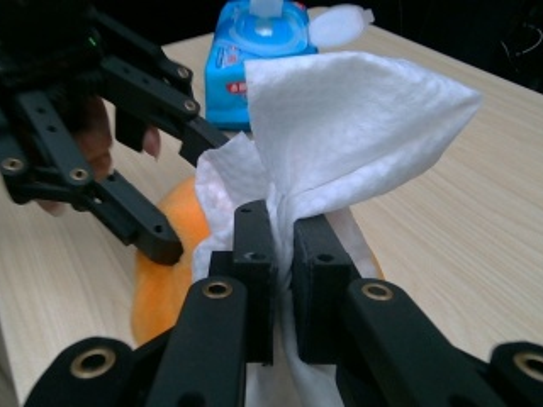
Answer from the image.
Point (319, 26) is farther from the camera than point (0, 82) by 27.3 cm.
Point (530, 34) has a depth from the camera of 151.7 cm.
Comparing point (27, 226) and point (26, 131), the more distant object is point (27, 226).
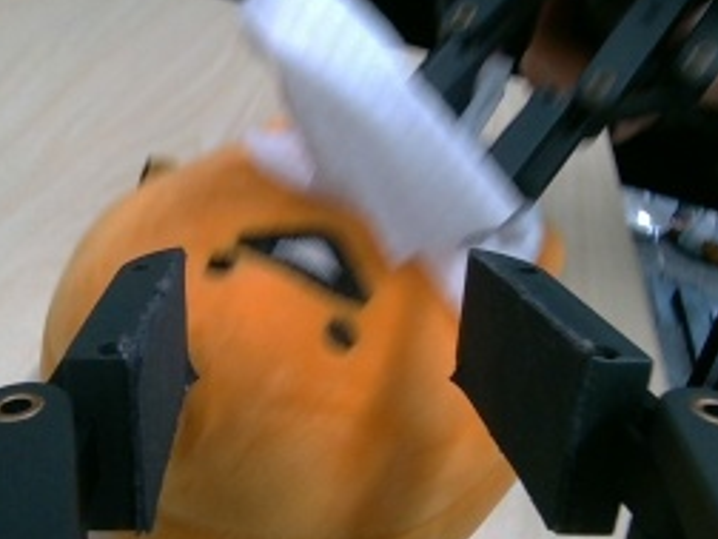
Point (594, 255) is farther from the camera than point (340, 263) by 19.6 cm.
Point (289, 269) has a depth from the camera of 13.4 cm.
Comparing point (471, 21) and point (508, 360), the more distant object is point (471, 21).
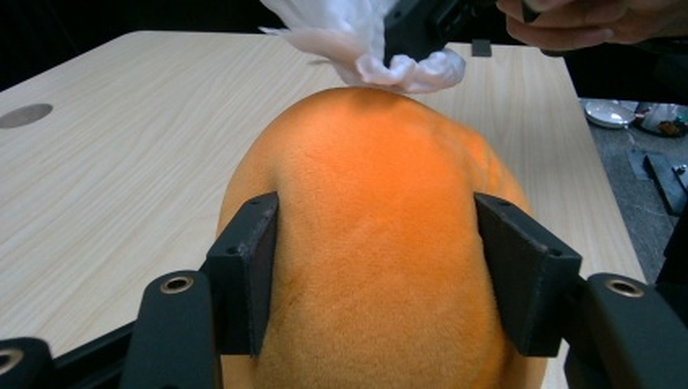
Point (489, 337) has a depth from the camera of 7.8 cm.
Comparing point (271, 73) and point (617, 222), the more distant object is point (271, 73).
